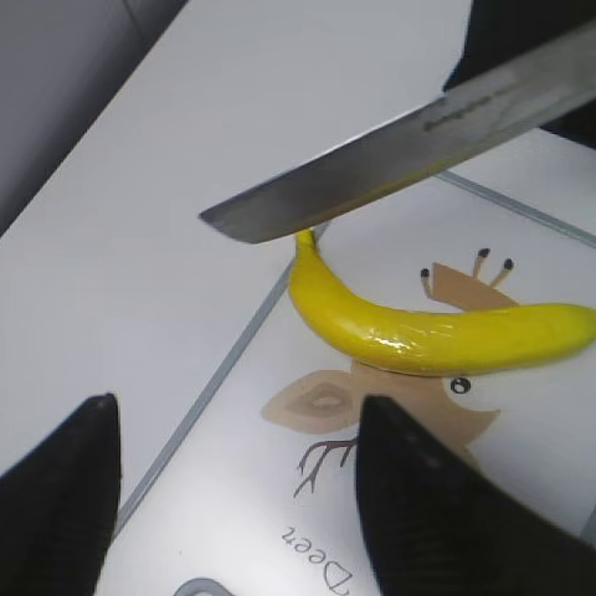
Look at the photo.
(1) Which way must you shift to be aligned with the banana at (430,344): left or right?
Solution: I'd say right.
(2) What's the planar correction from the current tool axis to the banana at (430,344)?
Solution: You'd move 11.1cm to the right and 8.1cm down.
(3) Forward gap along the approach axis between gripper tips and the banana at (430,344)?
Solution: 20.7cm from the fingertips.
